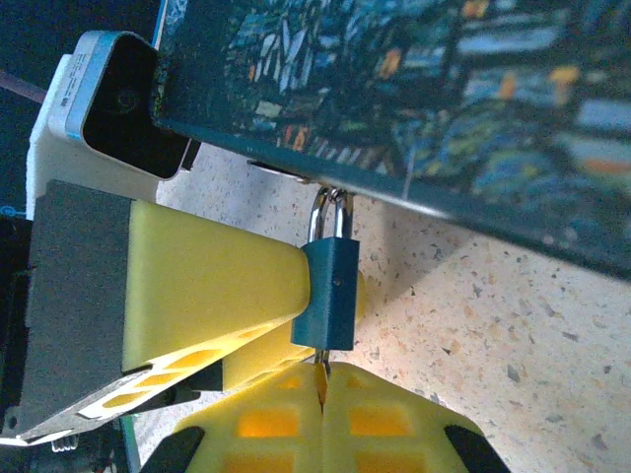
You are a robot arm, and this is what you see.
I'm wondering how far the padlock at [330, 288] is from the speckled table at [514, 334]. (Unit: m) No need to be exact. 0.05 meters
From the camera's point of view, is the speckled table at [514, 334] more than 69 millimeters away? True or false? true
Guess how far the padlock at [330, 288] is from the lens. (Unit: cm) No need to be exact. 8 centimeters
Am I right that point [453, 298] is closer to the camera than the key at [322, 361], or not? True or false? false
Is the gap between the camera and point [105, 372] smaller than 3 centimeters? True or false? false
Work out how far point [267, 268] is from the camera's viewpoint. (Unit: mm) 85 millimeters
